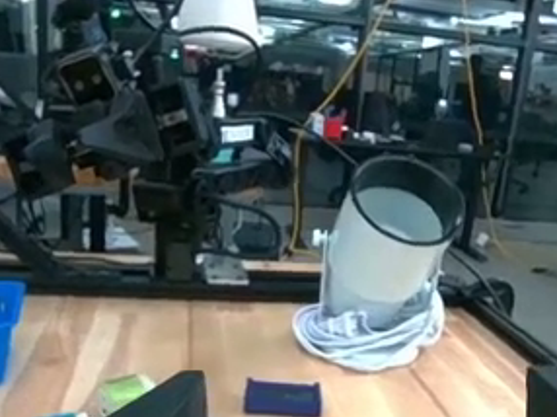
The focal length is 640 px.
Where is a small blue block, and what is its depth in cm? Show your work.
Pixel: (273, 398)
Endpoints: (244, 396), (320, 401)
Size in pixels = sqrt((320 - 244)**2 + (401 - 396)**2) = 76 px
Real size ~ 6.1 cm
Distance from the camera = focal length * real size / size in pixels = 640 * 6.1 / 76 = 51.4 cm
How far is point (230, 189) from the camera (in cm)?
78.2
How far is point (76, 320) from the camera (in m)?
0.652
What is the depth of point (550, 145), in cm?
473.5
